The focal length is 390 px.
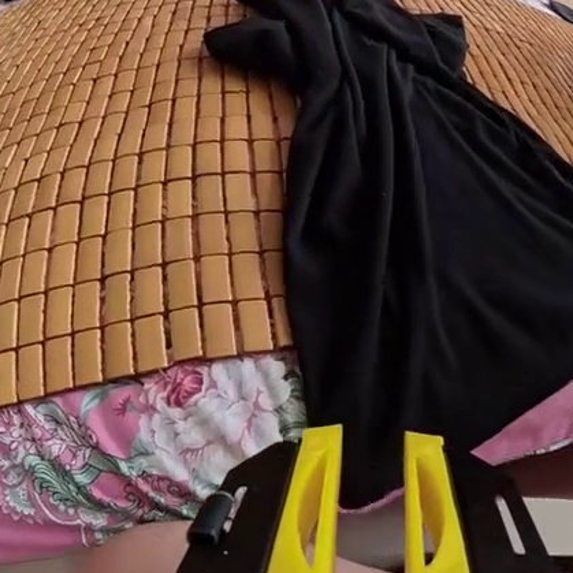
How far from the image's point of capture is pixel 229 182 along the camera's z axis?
380 mm

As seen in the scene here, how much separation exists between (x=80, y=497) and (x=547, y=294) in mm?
463

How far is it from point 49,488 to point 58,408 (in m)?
0.065

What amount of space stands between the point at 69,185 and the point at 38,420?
0.230 meters

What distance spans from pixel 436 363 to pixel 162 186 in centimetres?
30.2

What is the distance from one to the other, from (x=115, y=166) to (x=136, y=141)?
38 millimetres

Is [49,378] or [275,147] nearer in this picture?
[49,378]

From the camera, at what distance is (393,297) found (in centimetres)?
32.8

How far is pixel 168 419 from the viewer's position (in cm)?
28.0

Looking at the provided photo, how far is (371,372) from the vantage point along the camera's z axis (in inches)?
11.61

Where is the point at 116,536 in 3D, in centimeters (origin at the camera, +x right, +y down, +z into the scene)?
(-14.6, 18.0, 25.0)

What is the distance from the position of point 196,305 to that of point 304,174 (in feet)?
0.535

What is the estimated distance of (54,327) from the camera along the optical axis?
0.308 m

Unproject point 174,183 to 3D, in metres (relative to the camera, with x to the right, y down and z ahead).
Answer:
(-0.108, -0.102, 0.377)

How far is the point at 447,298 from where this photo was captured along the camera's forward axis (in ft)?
1.076

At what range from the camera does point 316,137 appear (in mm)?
411

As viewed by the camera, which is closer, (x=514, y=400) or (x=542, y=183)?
(x=514, y=400)

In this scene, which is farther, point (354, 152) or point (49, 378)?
point (354, 152)

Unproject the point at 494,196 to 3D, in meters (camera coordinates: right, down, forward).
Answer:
(0.218, -0.114, 0.393)

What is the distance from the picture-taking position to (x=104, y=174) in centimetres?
38.4

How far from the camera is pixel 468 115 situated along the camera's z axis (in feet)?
1.523
